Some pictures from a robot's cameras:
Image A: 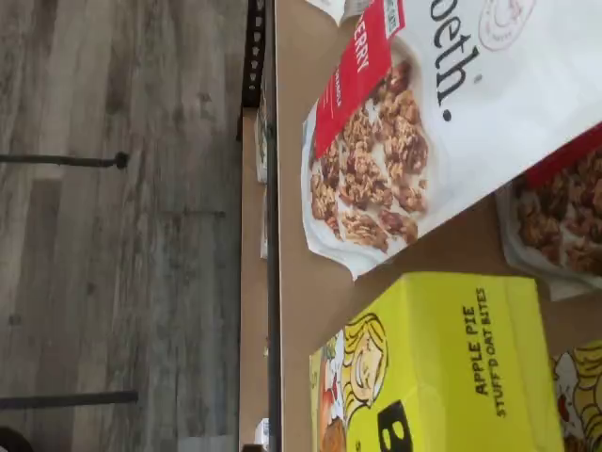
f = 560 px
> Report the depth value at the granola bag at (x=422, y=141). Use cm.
~24.0 cm
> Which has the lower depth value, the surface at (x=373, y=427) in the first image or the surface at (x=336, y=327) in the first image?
the surface at (x=373, y=427) in the first image
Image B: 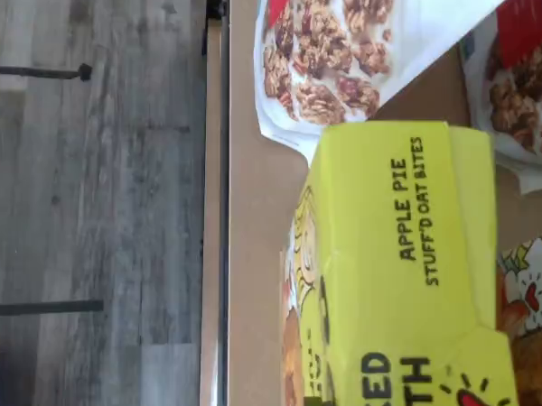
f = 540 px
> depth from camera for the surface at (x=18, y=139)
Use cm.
~104.2 cm
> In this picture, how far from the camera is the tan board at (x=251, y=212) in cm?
~29.9 cm
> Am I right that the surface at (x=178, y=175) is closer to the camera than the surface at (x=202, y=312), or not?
no
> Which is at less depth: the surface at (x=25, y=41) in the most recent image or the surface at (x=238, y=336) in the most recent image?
the surface at (x=238, y=336) in the most recent image
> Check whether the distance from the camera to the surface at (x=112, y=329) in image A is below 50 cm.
no
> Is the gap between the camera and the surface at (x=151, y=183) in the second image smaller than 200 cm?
yes
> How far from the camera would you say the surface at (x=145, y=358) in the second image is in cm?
~94.1 cm
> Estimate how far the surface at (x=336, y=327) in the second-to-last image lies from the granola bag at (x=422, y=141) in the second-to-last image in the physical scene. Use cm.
~13.9 cm
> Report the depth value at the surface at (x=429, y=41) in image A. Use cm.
~23.9 cm
